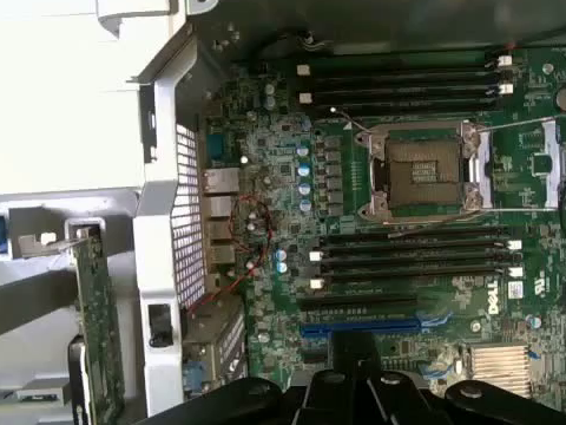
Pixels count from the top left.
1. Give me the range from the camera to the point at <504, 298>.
35.4cm.
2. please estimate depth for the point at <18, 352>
38.4cm.
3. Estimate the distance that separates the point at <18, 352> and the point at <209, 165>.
21.8cm.
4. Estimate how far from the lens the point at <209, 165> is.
35.1cm.
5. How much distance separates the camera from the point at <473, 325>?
35.6cm.
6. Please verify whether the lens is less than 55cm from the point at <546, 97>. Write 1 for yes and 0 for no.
1
